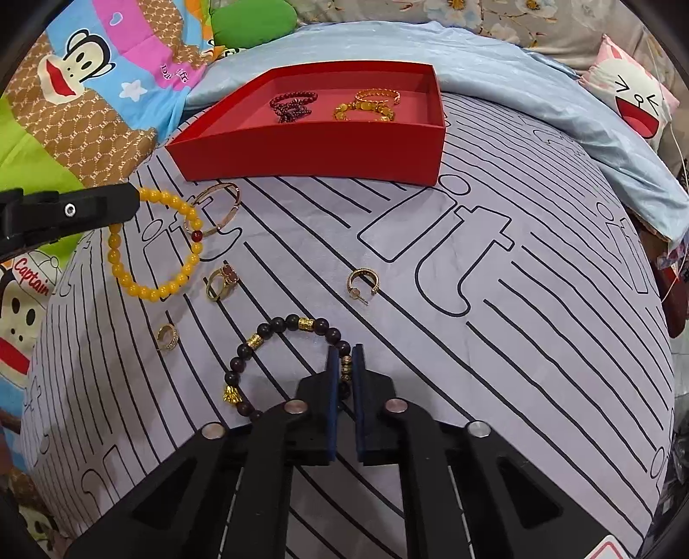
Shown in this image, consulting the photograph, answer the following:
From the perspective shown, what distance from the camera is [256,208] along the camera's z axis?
0.19m

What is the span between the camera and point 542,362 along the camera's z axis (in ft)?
0.37

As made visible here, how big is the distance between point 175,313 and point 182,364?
0.04 metres

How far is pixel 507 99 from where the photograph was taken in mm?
257

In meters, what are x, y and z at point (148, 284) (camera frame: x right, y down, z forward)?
(-0.152, -0.004, 0.166)

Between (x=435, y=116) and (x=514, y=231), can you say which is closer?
(x=514, y=231)

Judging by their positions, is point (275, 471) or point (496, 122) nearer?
point (275, 471)

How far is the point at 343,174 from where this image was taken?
18.9 cm

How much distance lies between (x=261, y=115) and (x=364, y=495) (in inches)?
15.53

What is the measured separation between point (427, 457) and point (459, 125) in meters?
0.30

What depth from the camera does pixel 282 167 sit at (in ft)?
0.63

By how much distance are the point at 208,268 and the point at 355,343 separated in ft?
0.37

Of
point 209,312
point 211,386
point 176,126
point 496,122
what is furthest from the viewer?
point 176,126

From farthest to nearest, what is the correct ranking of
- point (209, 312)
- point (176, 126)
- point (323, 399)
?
point (176, 126)
point (209, 312)
point (323, 399)

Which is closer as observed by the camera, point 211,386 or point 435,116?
point 211,386

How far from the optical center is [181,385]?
12.7cm

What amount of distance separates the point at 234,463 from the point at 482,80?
1.528 feet

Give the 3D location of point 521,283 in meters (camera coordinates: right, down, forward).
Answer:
(0.107, -0.004, 0.137)

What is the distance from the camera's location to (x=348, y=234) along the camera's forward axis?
0.17 metres

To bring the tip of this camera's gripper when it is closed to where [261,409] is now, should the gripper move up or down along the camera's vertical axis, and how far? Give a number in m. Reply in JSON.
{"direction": "down", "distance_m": 0.024}

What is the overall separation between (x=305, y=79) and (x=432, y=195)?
30.0 cm

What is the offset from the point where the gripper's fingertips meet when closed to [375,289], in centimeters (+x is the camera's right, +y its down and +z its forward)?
(1.5, -3.7, 1.5)

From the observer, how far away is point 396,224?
0.17 m

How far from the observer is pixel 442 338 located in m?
0.13

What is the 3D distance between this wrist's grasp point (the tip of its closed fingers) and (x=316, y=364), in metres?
0.02

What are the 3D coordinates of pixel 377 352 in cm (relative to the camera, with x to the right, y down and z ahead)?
(1.5, 3.1, 12.9)

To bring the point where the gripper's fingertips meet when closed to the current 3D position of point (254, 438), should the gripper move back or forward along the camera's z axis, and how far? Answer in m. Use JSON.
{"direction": "back", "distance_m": 0.068}
